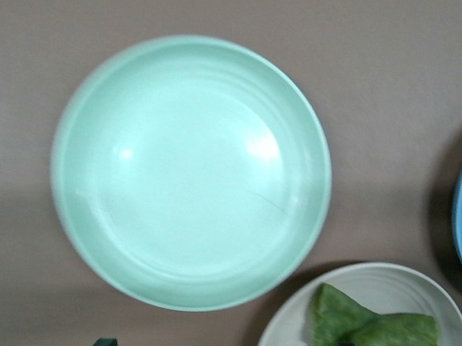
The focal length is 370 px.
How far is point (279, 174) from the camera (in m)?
0.297
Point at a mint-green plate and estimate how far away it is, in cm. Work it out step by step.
Position in the image: (191, 170)
Opposite edges: (51, 173), (330, 173)
Apparent size = 330 - 51 = 279 px
Physical size ≈ 20.0 cm
Depth = focal length · physical size / apparent size = 370 · 20.0 / 279 = 26.5 cm
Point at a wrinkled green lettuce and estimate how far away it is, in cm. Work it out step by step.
Position in the image: (390, 341)
Opposite edges: (311, 342), (437, 343)
Apparent size = √((437 - 311)² + (343 - 342)²) = 126 px
Physical size ≈ 10.6 cm
Depth = focal length · physical size / apparent size = 370 · 10.6 / 126 = 31.1 cm
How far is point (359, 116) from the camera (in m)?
0.305
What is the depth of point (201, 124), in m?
0.283
